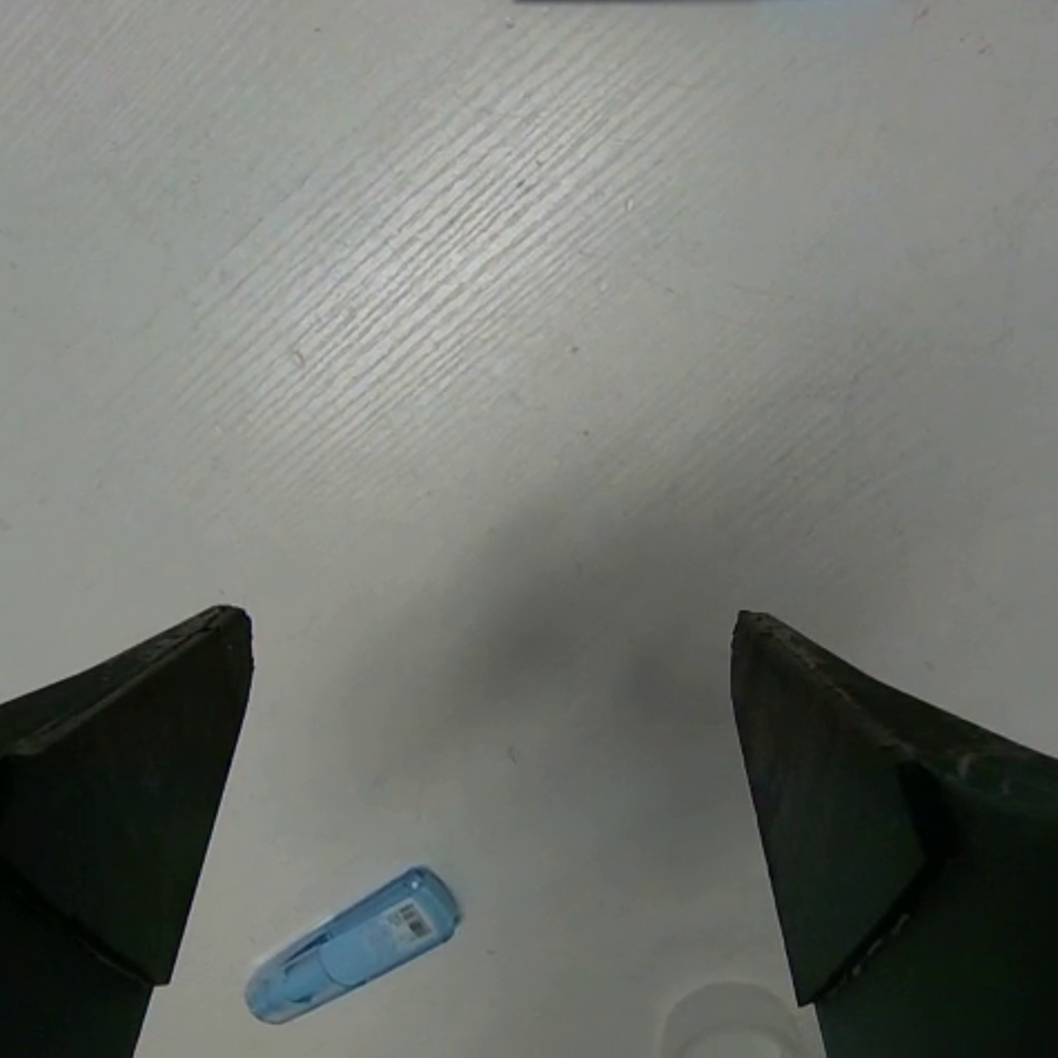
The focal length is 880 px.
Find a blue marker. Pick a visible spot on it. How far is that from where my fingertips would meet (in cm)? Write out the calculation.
Where the fingertips would meet: at (486, 630), depth ≈ 14.9 cm
Blue marker: at (408, 918), depth ≈ 30.3 cm
Ahead = object depth − fingertip depth = 30.3 − 14.9 = 15.4 cm
Right of the fingertips ≈ -3.3 cm
Down from the fingertips ≈ 11.8 cm
Total distance = √(ahead² + right² + down²) = √(15.4² + (-3.3)² + 11.8²) = 19.7 cm
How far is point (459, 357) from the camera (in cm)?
28.2
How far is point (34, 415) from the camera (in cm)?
29.1
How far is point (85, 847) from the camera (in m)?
0.10
